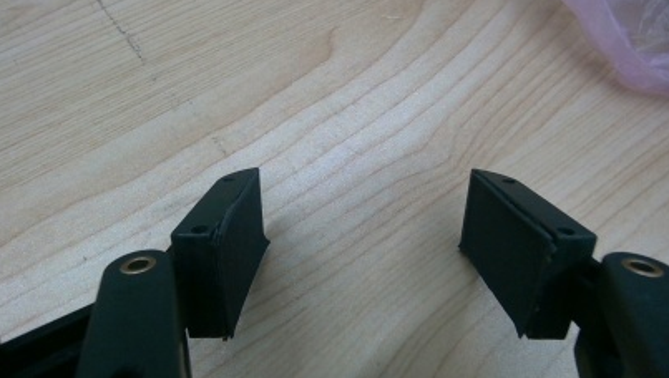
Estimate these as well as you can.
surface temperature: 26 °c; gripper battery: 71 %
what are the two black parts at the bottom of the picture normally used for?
they're gripper fingers, used for grabbing and holding things.
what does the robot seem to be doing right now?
the gripper is held open over the surface with nothing between its fingers, so no clear task is under way yet.
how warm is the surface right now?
the surface is at 26 °c.
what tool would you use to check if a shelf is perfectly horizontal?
a spirit level
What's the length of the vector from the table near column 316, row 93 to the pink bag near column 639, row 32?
13.6 cm
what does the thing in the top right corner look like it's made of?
thin, see-through plastic
